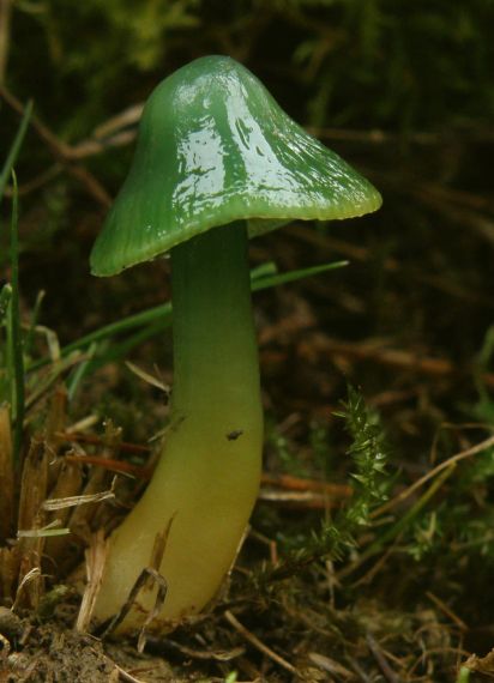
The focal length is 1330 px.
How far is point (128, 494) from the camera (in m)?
0.128
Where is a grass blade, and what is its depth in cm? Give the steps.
Pixel: (16, 332)
Endpoints: (13, 174), (16, 461)
Apparent size = sqrt((16 - 13)^2 + (461 - 174)^2) = 287 px
Real size: about 2.6 cm
Distance from the camera = focal length * real size / apparent size = 1330 * 2.6 / 287 = 12.0 cm
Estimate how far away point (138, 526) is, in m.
0.121
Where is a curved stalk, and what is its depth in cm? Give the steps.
Pixel: (200, 439)
Endpoints: (161, 626), (236, 223)
Apparent size = sqrt((236 - 161)^2 + (626 - 223)^2) = 410 px
Real size: about 3.7 cm
Distance from the camera = focal length * real size / apparent size = 1330 * 3.7 / 410 = 12.0 cm
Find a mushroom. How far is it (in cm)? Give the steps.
Pixel: (216, 373)
Endpoints: (168, 627), (235, 61)
Apparent size = sqrt((235 - 168)^2 + (627 - 61)^2) = 570 px
Real size: about 5.0 cm
Distance from the camera = focal length * real size / apparent size = 1330 * 5.0 / 570 = 11.7 cm
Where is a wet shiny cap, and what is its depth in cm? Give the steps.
Pixel: (221, 167)
Endpoints: (120, 191), (333, 152)
Apparent size = sqrt((333 - 120)^2 + (191 - 152)^2) = 217 px
Real size: about 1.8 cm
Distance from the camera = focal length * real size / apparent size = 1330 * 1.8 / 217 = 11.0 cm
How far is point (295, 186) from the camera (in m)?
0.108
